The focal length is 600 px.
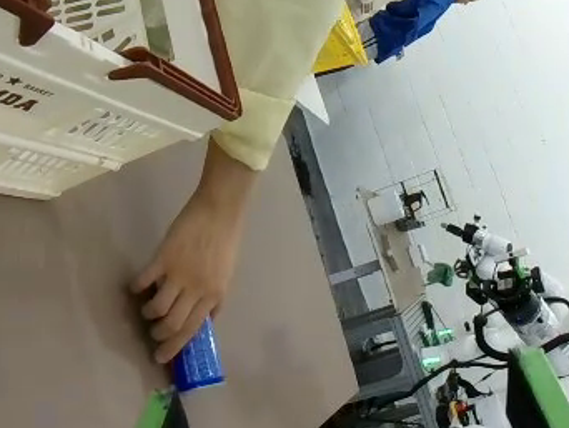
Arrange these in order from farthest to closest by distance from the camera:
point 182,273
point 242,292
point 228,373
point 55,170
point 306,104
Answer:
point 306,104 > point 242,292 > point 228,373 > point 182,273 > point 55,170

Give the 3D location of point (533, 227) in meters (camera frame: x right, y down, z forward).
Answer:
(1.971, 0.104, 4.488)

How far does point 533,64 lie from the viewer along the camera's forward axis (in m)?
4.40

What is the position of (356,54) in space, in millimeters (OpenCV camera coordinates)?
(189, -429, 1561)

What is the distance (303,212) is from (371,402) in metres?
2.05

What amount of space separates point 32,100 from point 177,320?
1.057 feet

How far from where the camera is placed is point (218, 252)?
61.3 cm

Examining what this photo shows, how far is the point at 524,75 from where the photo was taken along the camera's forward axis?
4.44 meters

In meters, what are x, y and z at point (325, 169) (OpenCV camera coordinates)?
(0.362, -0.404, 5.367)

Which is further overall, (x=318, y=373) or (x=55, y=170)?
(x=318, y=373)

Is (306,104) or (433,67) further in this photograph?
(433,67)

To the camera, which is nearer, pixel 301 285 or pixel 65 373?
pixel 65 373

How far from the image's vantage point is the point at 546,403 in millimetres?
111

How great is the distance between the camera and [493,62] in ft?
14.89

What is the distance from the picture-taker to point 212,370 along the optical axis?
0.63 metres

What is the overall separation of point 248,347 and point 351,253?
439.8cm

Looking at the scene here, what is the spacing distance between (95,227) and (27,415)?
218 mm

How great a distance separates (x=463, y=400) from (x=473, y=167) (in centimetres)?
212.2

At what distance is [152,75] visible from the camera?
35.2cm

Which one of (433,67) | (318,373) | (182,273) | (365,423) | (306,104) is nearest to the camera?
(182,273)

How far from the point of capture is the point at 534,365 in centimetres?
12.6

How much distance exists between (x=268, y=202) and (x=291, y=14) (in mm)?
522

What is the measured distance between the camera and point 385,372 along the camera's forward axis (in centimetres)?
312.8
